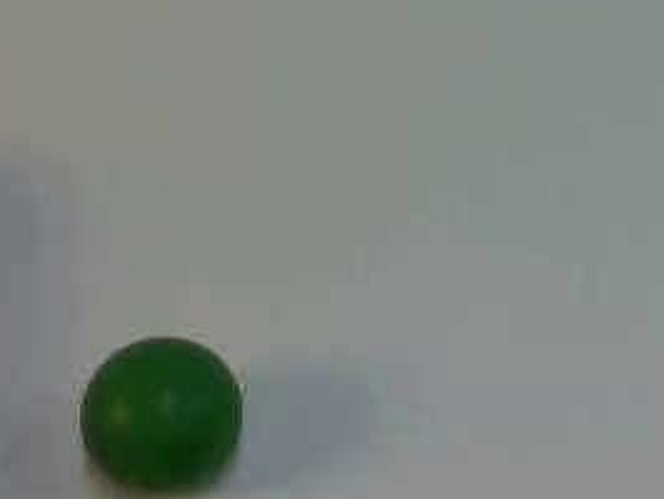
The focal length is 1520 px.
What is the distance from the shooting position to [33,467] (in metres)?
0.463

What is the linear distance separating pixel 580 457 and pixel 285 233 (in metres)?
0.128

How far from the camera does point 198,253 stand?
0.507 m

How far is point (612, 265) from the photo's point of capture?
0.488m

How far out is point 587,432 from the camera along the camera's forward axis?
0.450 meters

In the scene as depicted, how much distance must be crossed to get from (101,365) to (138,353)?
0.044 ft

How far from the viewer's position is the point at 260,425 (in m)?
0.463

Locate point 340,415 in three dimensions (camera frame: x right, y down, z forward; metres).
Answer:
(0.003, 0.050, 0.463)

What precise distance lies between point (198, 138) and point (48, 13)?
0.092 m

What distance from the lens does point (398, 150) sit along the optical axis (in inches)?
20.81

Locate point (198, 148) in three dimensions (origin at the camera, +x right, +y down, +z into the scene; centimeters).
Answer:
(-4.6, -3.5, 53.8)

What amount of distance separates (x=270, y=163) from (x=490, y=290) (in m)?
0.095

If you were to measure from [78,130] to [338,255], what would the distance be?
0.111m

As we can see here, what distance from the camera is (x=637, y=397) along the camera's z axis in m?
0.455

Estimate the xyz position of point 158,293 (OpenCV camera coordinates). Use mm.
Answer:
(-55, 14, 499)

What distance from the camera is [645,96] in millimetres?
534

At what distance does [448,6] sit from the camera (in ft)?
1.879

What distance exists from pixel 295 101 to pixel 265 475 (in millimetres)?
153
